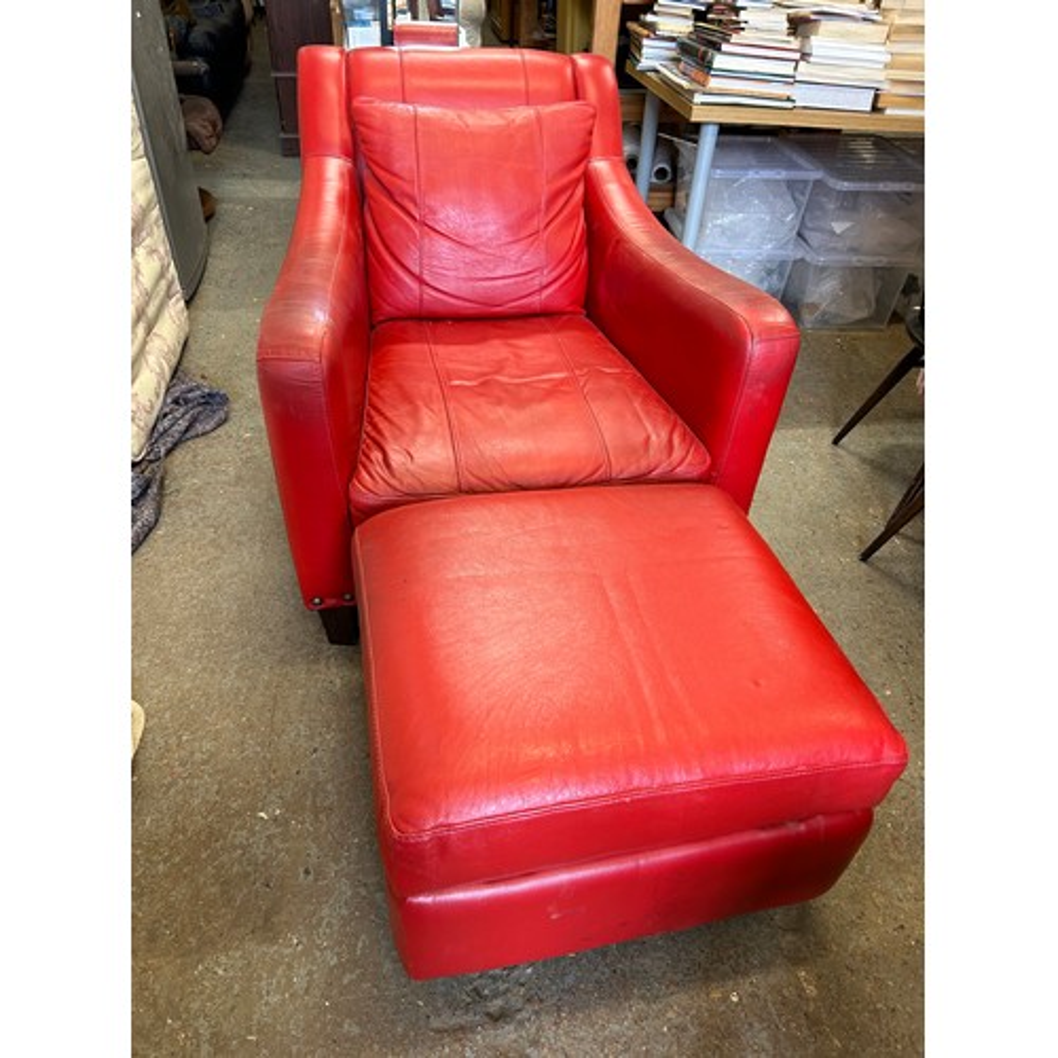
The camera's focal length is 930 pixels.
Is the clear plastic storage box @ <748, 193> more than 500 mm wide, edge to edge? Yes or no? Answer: No
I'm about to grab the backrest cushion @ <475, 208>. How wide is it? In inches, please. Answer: 16.7 in
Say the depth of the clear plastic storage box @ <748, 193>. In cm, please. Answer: 260.5 cm
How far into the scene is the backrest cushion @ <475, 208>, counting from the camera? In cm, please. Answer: 178.4 cm
